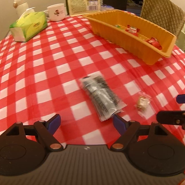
Input: Is the orange tray near x=150, y=56 less than 400 millimeters out from the lens? Yes or no?
Output: Yes
Input: What is the true 3D distance from the point at x=23, y=22 to the point at x=84, y=151?
Output: 434 millimeters
Input: whats closer to the camera the quilted chair near x=163, y=15 or the point at x=31, y=89
Output: The point at x=31, y=89
